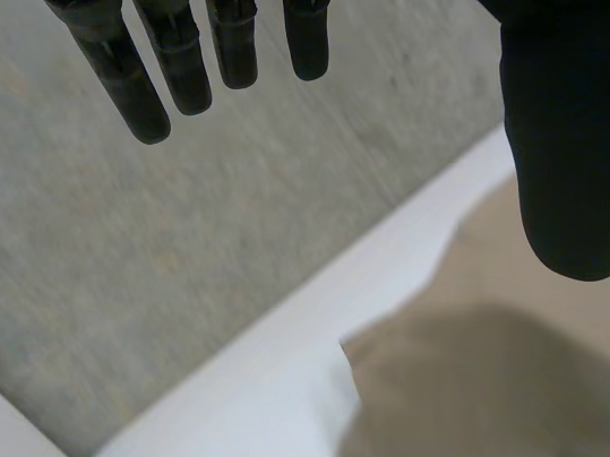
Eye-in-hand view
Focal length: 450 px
Find the depth of the spot at pixel (80, 286). Use mm. Just the number. 584
What is the direct line distance between the spot at pixel (144, 386) and the spot at pixel (25, 180) in mm? Just the number. 311
What's the distance from my viewpoint to the spot at pixel (74, 439) in mm? Just the number. 606
Report the point-to-point distance between the spot at pixel (74, 439) and the spot at pixel (242, 232). Use mm. Just the number. 360
Tell me the distance from the viewpoint to the spot at pixel (242, 232). Use mm. Just the number. 615
The spot at pixel (199, 126) — depth in mm? Just the number. 587
